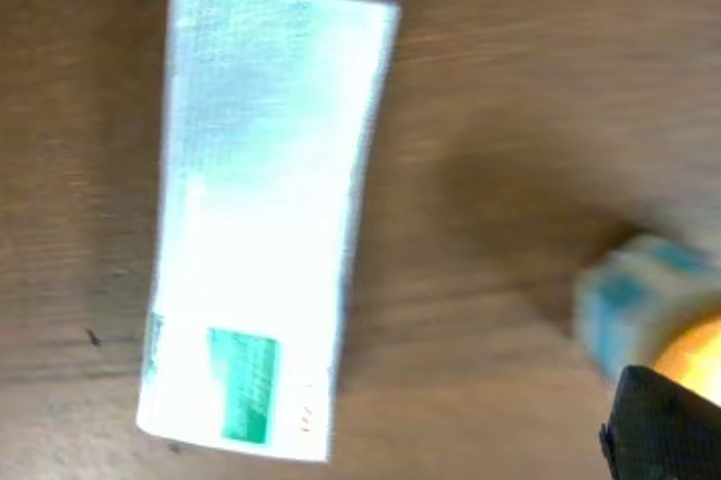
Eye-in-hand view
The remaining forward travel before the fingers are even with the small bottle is 0.043 m.
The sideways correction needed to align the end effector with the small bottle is 0.083 m to the right.
